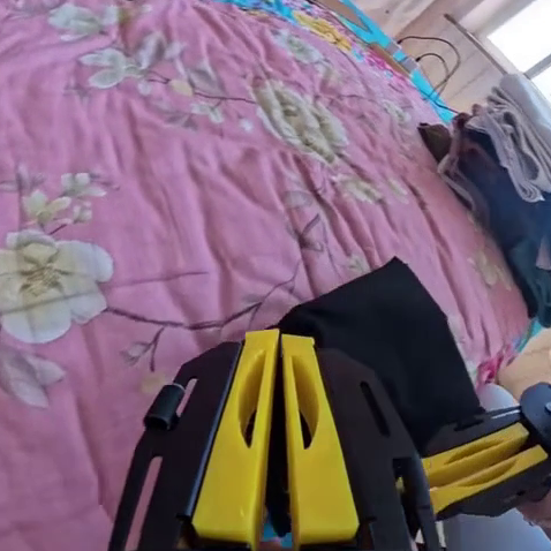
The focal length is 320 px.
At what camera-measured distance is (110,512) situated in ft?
0.578

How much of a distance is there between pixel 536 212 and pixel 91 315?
3.330 ft

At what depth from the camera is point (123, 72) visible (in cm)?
39.9

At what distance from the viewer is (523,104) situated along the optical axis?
25.86 inches

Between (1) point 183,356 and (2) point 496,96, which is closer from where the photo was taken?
(1) point 183,356

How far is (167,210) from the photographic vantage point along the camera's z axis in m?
0.323

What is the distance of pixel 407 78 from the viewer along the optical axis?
1.206 m

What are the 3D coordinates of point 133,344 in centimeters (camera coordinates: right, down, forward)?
(-11.7, 5.3, 24.7)

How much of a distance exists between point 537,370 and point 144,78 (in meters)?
2.312

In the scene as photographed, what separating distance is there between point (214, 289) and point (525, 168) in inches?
32.78

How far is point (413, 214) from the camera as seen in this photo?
23.00 inches

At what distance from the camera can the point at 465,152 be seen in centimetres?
73.6

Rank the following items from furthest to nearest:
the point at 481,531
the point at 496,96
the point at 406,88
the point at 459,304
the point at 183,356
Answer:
the point at 406,88 → the point at 496,96 → the point at 459,304 → the point at 481,531 → the point at 183,356

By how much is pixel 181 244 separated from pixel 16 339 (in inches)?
6.75

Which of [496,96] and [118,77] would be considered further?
[496,96]

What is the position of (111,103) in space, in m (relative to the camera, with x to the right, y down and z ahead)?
(-0.207, -0.226, 0.361)

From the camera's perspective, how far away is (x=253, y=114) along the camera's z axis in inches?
19.59

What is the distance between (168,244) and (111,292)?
2.94 inches

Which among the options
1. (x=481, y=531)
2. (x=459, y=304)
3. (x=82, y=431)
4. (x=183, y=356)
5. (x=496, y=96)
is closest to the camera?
(x=82, y=431)

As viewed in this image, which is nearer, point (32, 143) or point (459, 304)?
point (32, 143)

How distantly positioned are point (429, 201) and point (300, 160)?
13.75 inches

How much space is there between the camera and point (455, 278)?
0.575 metres

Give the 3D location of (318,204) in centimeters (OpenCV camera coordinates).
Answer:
(6.1, -10.2, 46.1)
